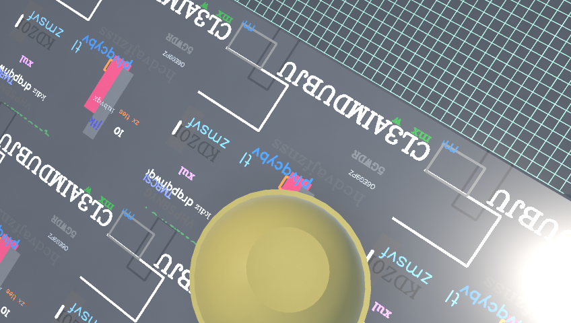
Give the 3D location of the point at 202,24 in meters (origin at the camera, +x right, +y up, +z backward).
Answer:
(-0.057, 0.095, -0.282)

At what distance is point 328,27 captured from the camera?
3.928 ft

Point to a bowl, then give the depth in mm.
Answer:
(279, 263), 258 mm

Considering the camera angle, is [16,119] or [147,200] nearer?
[147,200]

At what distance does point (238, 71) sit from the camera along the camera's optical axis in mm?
275

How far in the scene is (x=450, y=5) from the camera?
114.3 cm

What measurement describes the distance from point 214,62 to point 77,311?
0.197m

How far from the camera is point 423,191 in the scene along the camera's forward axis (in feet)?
0.820

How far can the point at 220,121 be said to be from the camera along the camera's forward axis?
0.902ft

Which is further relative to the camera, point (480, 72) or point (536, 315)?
point (480, 72)

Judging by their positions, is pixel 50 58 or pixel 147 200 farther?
pixel 50 58

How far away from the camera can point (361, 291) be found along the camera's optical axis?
0.223m

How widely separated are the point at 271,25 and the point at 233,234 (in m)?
0.139

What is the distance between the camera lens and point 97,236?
0.284 metres

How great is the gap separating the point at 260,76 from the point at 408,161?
110mm

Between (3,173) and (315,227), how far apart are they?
0.234m

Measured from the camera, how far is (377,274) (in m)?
0.251

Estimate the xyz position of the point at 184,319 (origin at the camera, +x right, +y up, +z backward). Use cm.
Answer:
(-6.6, -10.5, -26.9)
